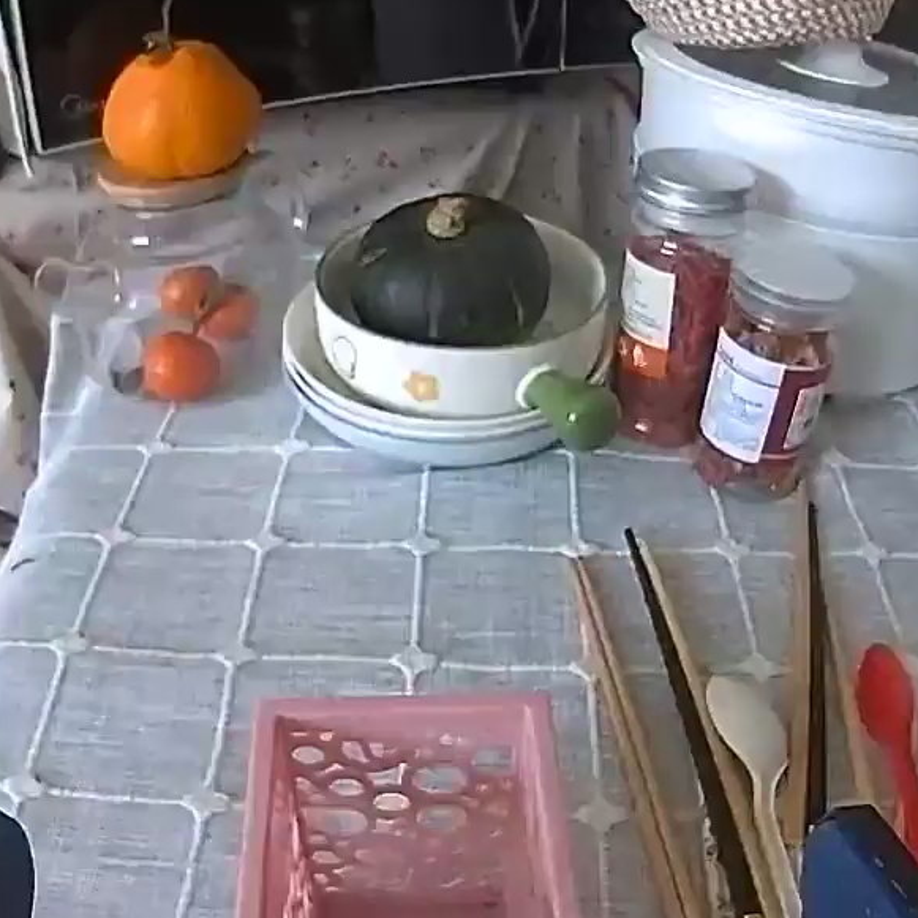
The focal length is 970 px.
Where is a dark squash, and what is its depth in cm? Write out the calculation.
Location: (447, 272)
Opposite edges: (348, 270), (550, 270)
Apparent size = 550 - 348 = 202 px
Physical size: about 10.0 cm
Depth = focal length * physical size / apparent size = 970 * 10.0 / 202 = 48.0 cm
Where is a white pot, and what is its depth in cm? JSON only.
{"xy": [877, 150], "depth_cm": 41.6}
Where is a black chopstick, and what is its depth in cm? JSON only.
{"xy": [675, 672], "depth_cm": 37.9}
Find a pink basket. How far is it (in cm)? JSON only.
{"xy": [413, 914], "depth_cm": 30.7}
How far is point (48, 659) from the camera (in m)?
0.39
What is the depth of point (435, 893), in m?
0.30
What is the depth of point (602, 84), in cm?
72.4
